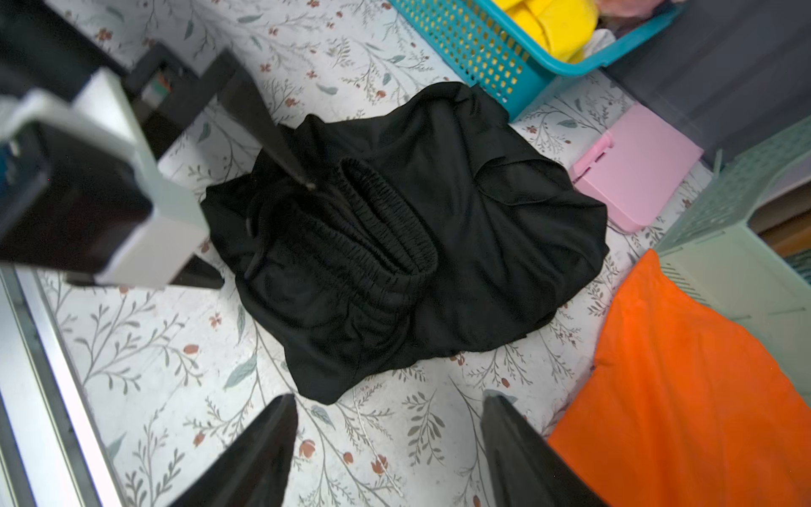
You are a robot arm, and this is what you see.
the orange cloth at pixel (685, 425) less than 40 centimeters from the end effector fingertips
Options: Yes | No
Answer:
Yes
